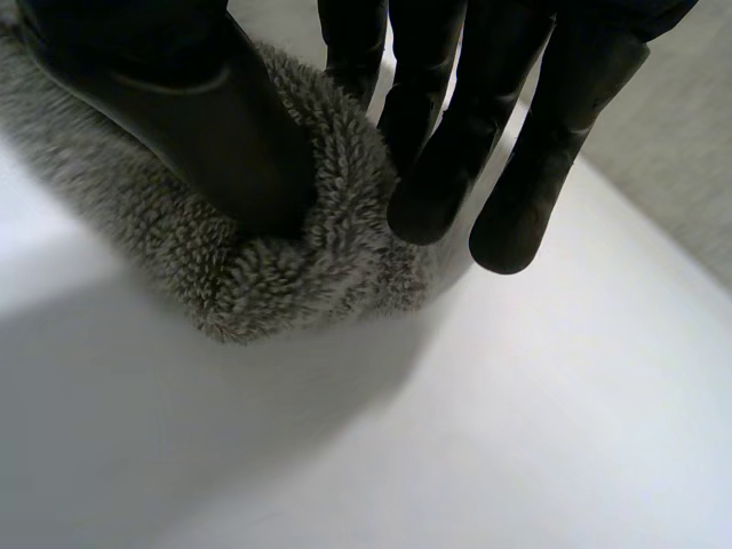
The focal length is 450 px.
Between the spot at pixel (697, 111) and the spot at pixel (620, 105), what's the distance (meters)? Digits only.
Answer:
0.077
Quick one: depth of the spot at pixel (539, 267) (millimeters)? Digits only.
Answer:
354
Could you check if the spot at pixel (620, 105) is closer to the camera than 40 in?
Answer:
Yes.
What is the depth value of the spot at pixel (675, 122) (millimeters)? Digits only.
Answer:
512
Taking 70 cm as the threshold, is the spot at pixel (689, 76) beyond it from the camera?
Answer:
No.
